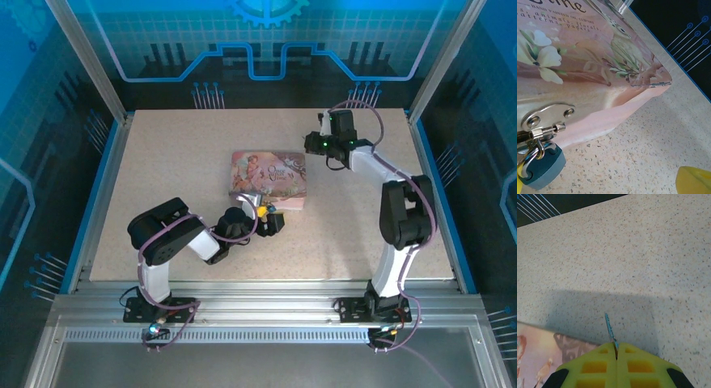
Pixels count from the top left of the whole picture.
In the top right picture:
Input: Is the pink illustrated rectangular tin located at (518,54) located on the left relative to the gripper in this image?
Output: Yes.
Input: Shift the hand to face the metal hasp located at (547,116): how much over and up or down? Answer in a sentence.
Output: Before approaching the metal hasp located at (547,116), the arm must first move 2.0 cm left and 3.9 cm up.
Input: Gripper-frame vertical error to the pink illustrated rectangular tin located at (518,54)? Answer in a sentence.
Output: To bring the jaws onto the pink illustrated rectangular tin located at (518,54) vertically in the wrist view, the gripper should travel 6.1 cm up.
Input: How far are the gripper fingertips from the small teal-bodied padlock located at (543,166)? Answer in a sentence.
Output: The separation between the fingertips and the small teal-bodied padlock located at (543,166) measures 2.8 cm.
